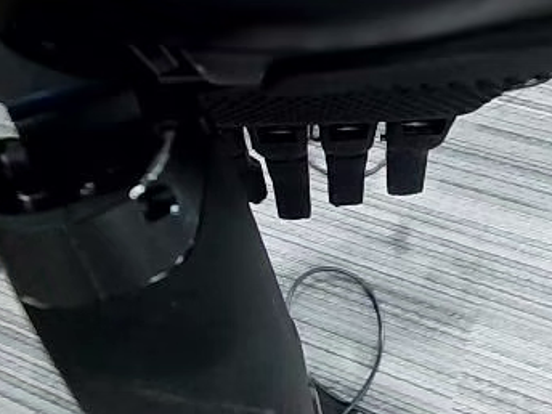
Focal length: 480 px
**Question:** Which object lies further away from the lens, the spot at [15, 90] or the spot at [276, 389]?
**Answer:** the spot at [276, 389]

**Question:** For this image, determine the depth of the spot at [416, 251]. Roughly is fine. Write numbers in words.
**Answer:** twenty-six inches

**Question:** Please tell me the depth of the spot at [129, 345] as seen from the camera. Roughly is fine. Write numbers in words.
**Answer:** three inches

**Question:** Find the depth of the spot at [289, 90]. Roughly is fine. Write numbers in words.
**Answer:** three inches

**Question:** i need the depth for the spot at [411, 321]
Roughly is fine. Write numbers in words.
**Answer:** twenty-five inches

**Question:** Checking: how far is the spot at [58, 358] from my camera right now? Roughly is fine. Write numbers in words.
**Answer:** three inches

